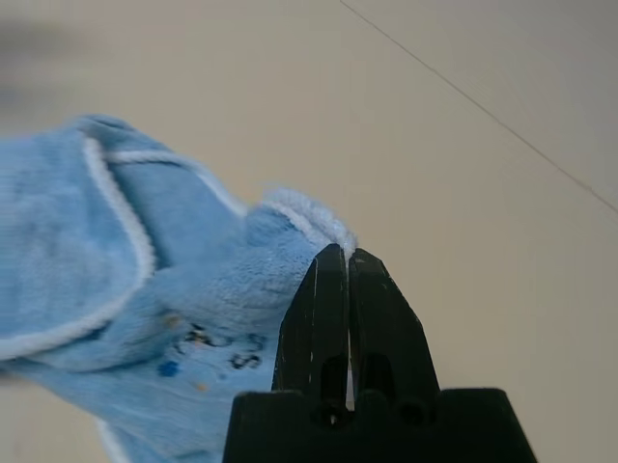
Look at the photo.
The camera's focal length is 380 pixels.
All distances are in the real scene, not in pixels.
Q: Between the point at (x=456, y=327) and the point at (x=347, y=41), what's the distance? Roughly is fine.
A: That's roughly 0.31 metres.
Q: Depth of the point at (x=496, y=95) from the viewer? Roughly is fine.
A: Roughly 0.40 metres.
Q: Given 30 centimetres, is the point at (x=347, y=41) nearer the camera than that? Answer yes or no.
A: no
